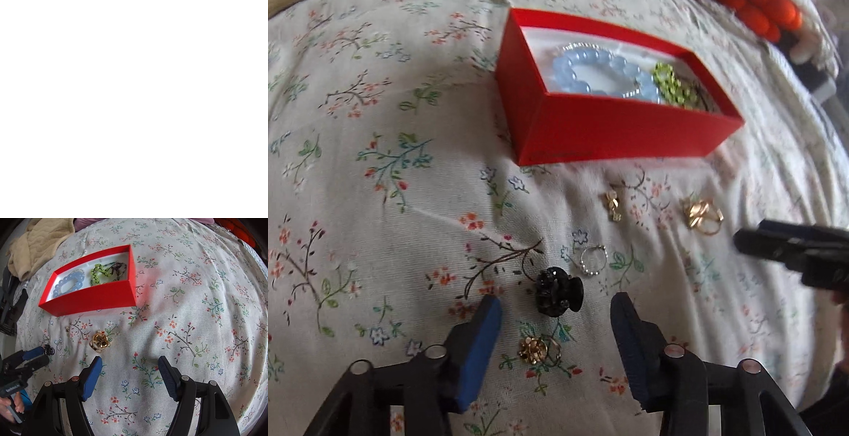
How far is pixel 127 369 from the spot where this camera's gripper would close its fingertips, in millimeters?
14

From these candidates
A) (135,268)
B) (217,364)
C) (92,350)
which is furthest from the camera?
(135,268)

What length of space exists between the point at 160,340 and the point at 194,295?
0.089 metres

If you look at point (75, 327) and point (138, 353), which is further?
point (75, 327)

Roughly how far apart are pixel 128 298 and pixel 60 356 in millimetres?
160

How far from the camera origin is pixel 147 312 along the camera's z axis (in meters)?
0.140

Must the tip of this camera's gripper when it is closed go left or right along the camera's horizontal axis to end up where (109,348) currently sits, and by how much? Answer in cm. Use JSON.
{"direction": "left", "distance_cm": 3.1}

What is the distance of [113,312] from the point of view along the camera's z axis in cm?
15.3

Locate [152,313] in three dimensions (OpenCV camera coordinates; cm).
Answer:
(2.9, -2.5, 13.6)

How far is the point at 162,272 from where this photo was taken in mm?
156

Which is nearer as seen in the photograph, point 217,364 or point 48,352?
point 217,364

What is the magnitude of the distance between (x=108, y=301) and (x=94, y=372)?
0.311 feet

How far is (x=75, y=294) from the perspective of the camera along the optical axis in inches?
4.60

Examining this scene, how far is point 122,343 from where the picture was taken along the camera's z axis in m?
0.139

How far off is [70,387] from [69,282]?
18.2 centimetres

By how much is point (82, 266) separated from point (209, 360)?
26.4 cm

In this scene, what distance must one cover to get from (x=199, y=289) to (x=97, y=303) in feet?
0.532

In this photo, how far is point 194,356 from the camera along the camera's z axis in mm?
113

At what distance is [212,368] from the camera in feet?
0.327

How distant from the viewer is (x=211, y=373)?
9.8 cm

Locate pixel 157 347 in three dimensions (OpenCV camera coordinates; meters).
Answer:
(0.034, 0.020, 0.127)

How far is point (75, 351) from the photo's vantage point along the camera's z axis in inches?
5.99

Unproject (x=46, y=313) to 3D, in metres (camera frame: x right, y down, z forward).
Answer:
(-0.212, -0.046, 0.190)

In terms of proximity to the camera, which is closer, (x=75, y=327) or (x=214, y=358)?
(x=214, y=358)

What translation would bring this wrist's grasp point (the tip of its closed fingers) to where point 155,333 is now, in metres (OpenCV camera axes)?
(0.030, -0.034, 0.001)

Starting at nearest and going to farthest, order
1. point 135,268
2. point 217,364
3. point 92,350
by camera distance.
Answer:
point 217,364, point 92,350, point 135,268

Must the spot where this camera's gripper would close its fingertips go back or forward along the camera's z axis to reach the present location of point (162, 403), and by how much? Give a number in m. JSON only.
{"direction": "back", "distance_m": 0.026}
